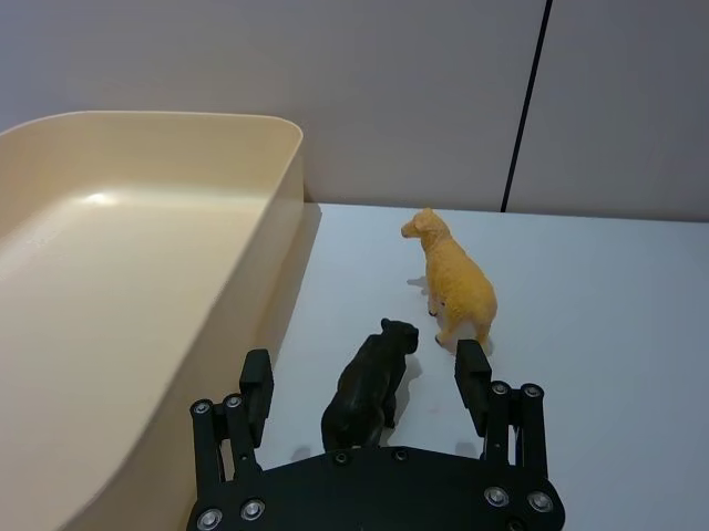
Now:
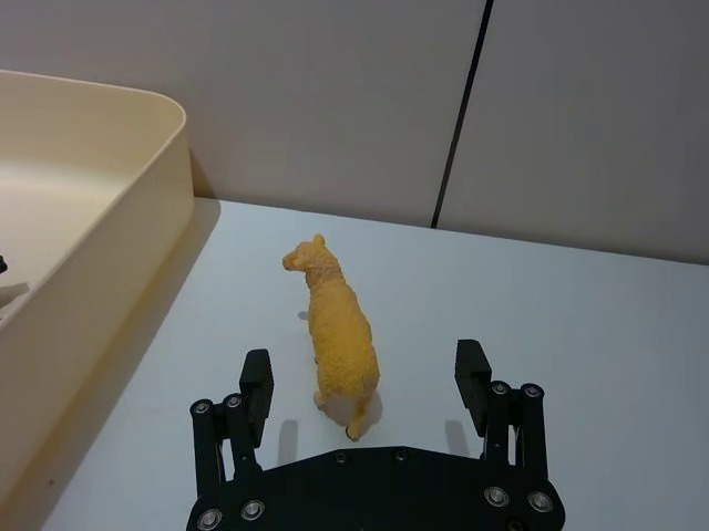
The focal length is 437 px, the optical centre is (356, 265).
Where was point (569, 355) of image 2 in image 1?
[643, 301]
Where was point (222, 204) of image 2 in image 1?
[321, 206]
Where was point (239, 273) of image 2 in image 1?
[353, 255]
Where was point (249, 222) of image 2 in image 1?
[350, 217]
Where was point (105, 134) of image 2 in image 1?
[229, 155]
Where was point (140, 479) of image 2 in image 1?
[313, 401]
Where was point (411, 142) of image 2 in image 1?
[482, 138]
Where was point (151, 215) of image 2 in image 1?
[291, 206]
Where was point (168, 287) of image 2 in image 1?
[299, 268]
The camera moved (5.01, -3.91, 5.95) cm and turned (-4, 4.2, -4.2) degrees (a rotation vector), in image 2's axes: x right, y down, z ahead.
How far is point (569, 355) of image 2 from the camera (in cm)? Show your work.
In image 1: (643, 301)
Lens distortion: small
Without the rotation = (643, 301) rotated by (4, -4.2, 4.2) degrees = (596, 288)
Parallax in y = 288 - 355 = -67 px
Pixels from centre = 288 - 265 = 23 px
Depth = (focal length · move down - pixels from centre · move ahead) / parallax = (437 · (-3.91) - 23 · 5.95) / (-67) = (-1708.67 - 136.85) / (-67) = -1845.52 / (-67) = 27.5 cm
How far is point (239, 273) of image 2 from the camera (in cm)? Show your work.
In image 1: (353, 255)
Lens distortion: small
Without the rotation = (353, 255) rotated by (4, -4.2, 4.2) degrees = (323, 223)
Parallax in x = 323 - 239 = 84 px
Pixels from centre = 323 - 356 = -33 px
Depth = (focal length · move right - pixels from centre · move ahead) / parallax = (437 · 5.01 - (-33) · 5.95) / 84 = (2189.37 - (-196.35)) / 84 = 2385.72 / 84 = 28.4 cm
